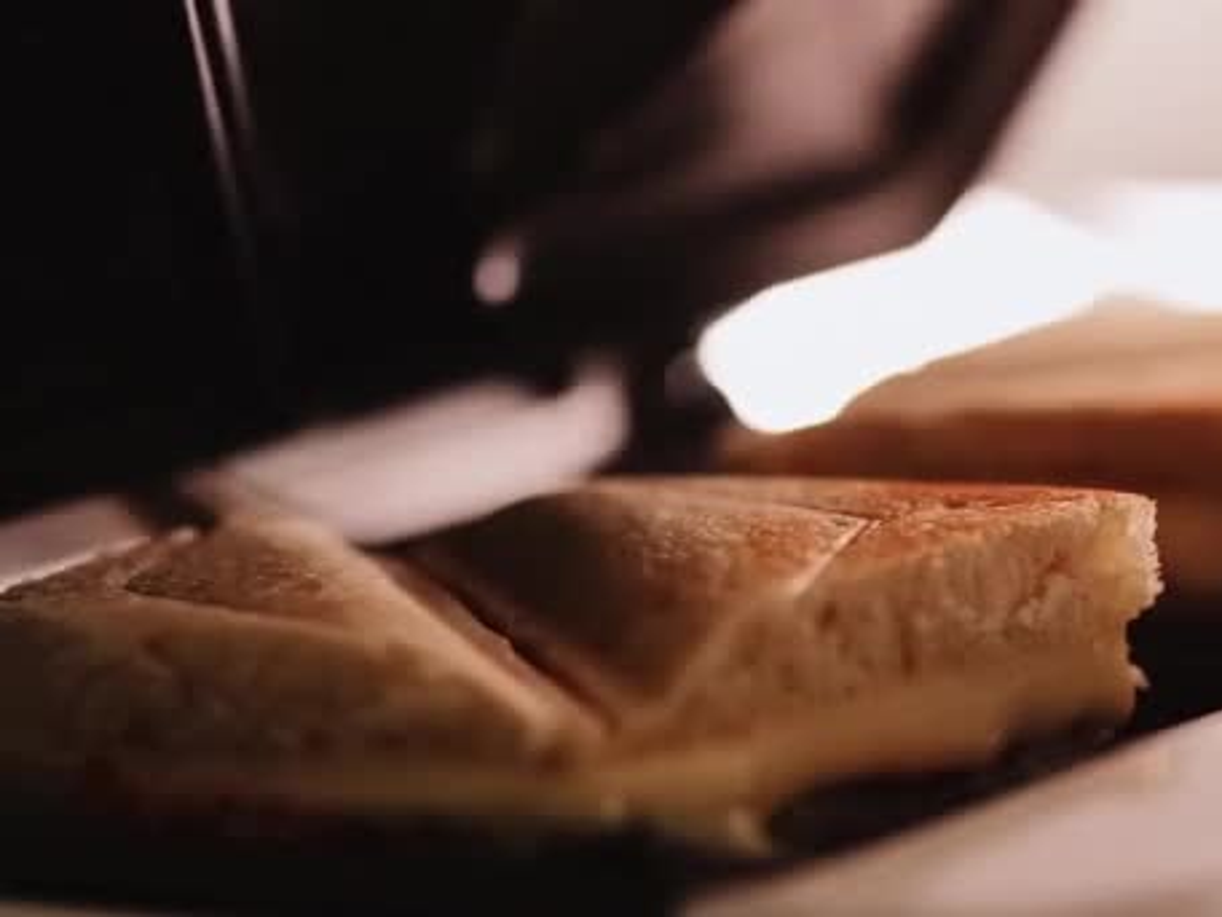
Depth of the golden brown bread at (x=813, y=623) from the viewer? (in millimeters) 343 mm
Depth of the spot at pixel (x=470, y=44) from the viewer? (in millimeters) 485 mm
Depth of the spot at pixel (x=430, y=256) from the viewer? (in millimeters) 509 mm
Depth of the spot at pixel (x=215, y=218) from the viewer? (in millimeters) 460 mm
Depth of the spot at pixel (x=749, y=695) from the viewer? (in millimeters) 337 mm
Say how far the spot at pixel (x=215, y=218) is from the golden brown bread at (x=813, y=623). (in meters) 0.155 m
